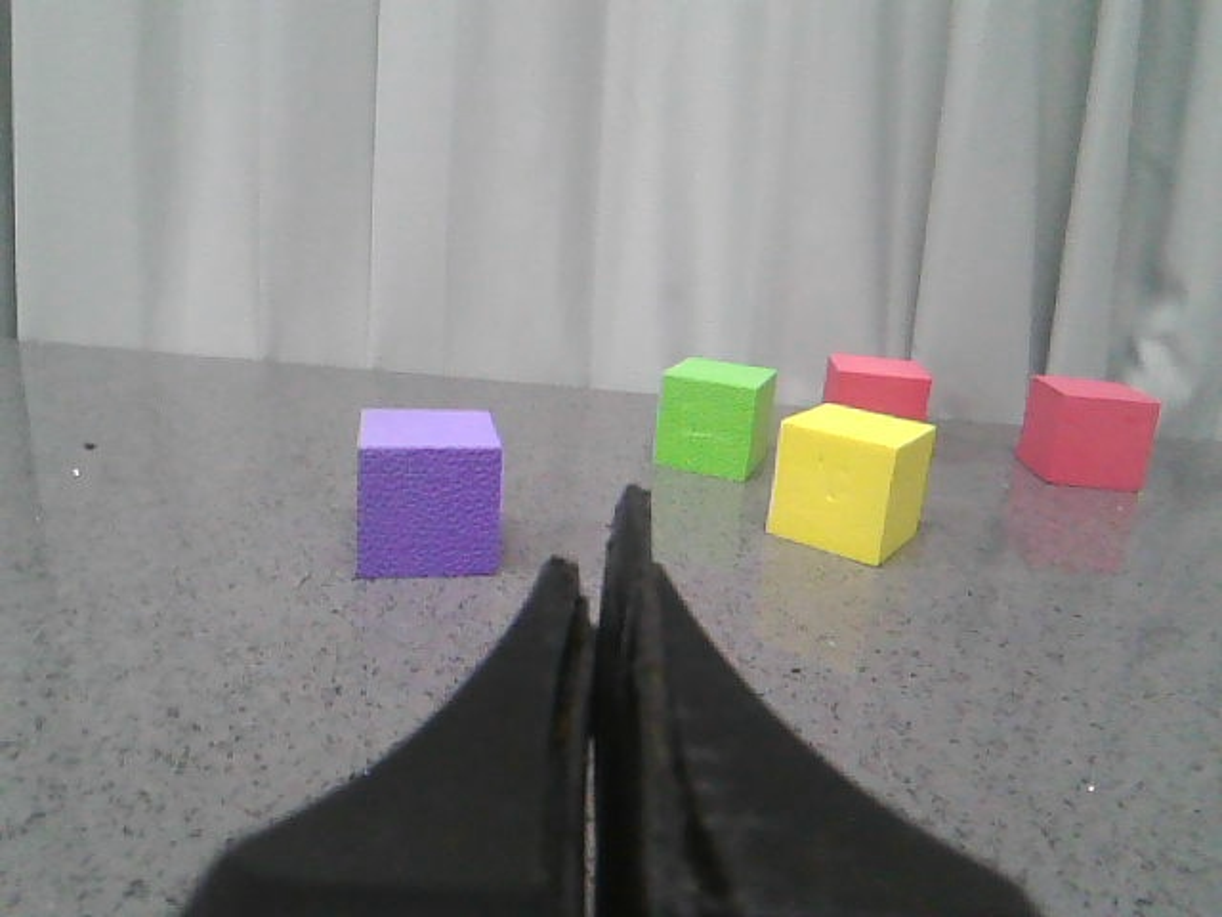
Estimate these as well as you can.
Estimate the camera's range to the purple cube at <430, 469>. 394 millimeters
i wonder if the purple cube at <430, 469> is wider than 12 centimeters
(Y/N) N
